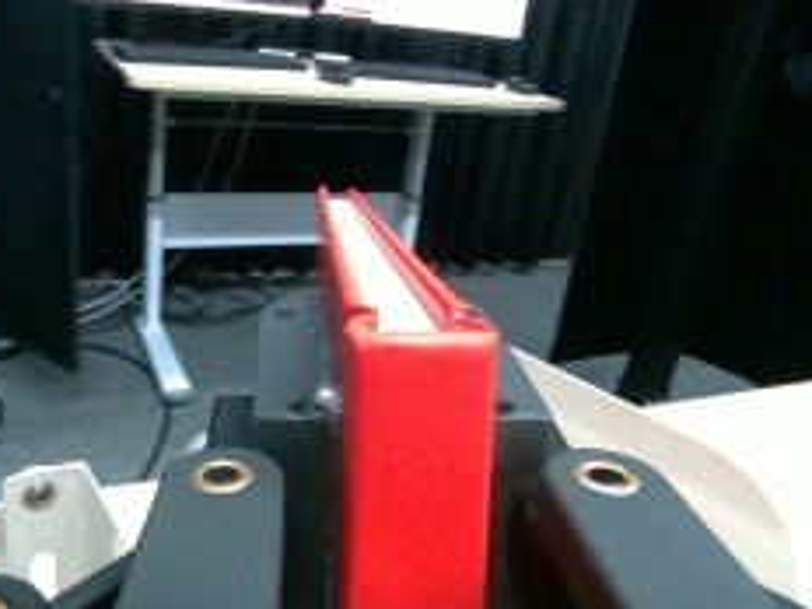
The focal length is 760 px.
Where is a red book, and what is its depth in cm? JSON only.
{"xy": [432, 435], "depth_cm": 6.6}
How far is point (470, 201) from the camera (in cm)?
275.0
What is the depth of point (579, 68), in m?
2.720
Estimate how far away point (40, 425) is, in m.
1.681
